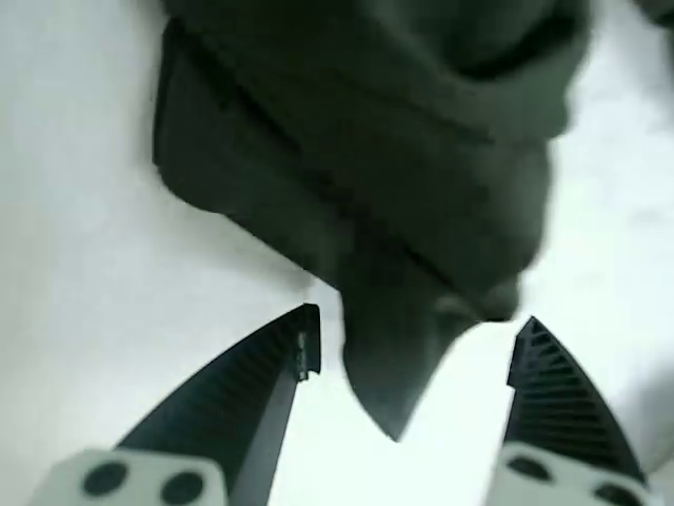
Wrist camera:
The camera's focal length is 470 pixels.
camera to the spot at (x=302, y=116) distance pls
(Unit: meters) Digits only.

0.086

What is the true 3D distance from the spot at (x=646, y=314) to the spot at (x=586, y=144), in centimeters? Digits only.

5.5

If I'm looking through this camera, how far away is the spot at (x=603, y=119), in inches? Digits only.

4.6

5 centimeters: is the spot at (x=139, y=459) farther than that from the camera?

Yes.

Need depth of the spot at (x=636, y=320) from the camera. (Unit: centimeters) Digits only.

13.8

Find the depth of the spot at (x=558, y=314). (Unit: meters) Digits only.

0.136

